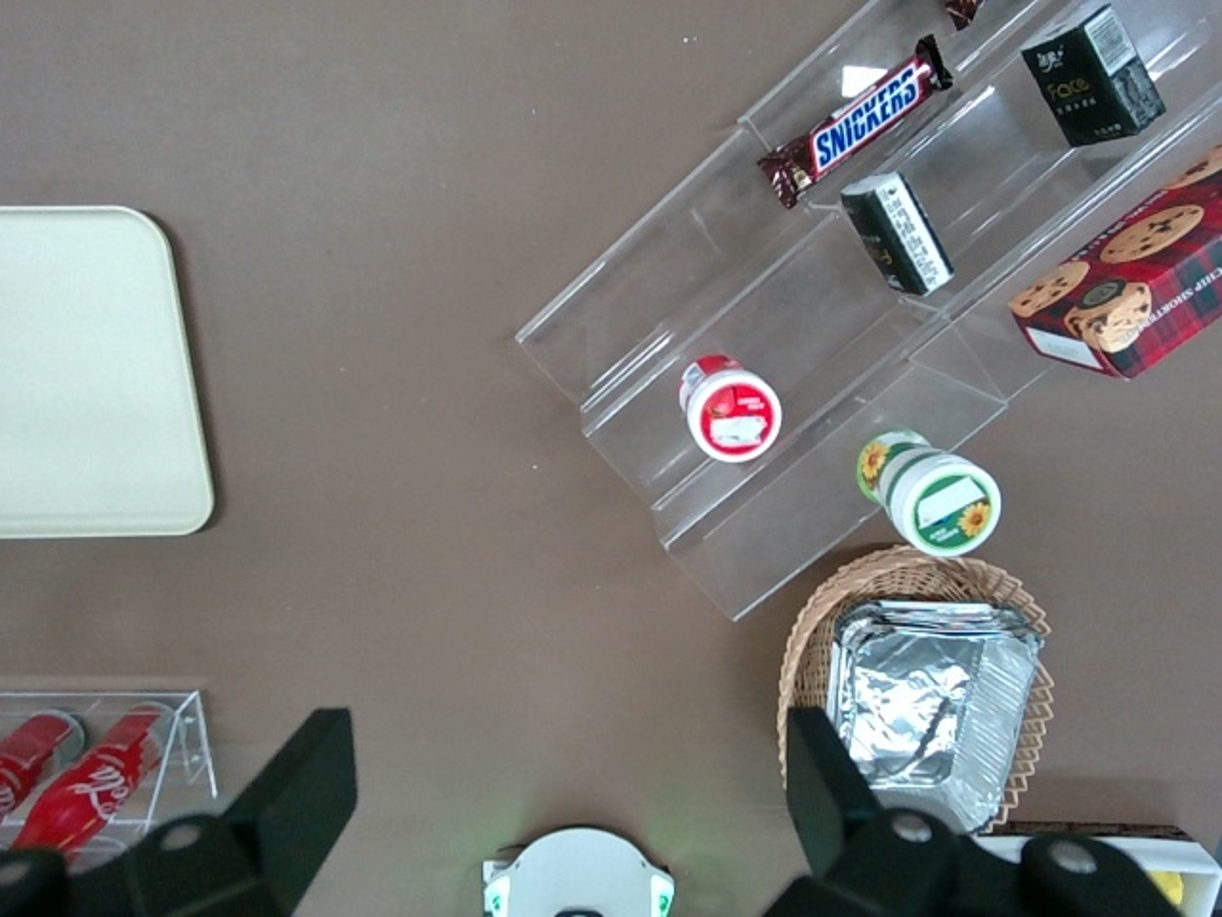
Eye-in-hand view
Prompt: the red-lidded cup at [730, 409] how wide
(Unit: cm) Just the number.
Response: 4.7

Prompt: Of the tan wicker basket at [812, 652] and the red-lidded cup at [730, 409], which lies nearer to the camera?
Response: red-lidded cup

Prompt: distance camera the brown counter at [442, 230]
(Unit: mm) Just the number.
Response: 557

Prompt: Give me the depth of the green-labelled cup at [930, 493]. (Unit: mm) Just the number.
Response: 377

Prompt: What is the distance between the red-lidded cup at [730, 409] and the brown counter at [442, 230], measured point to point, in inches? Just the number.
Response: 11.2

